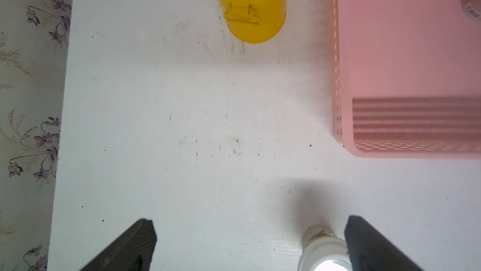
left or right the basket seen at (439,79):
Right
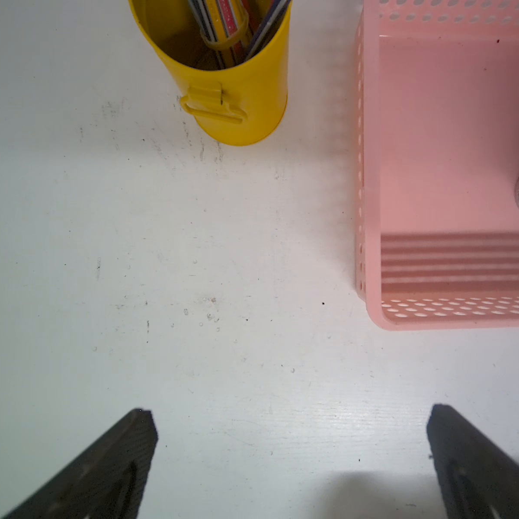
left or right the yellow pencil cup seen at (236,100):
Left
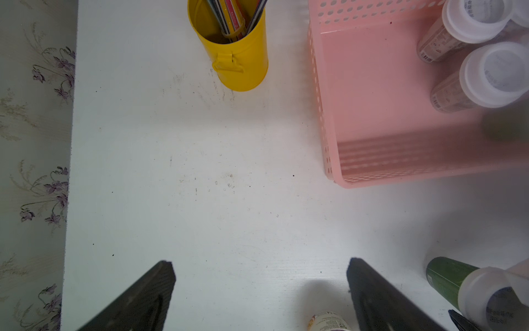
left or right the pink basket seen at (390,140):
Right
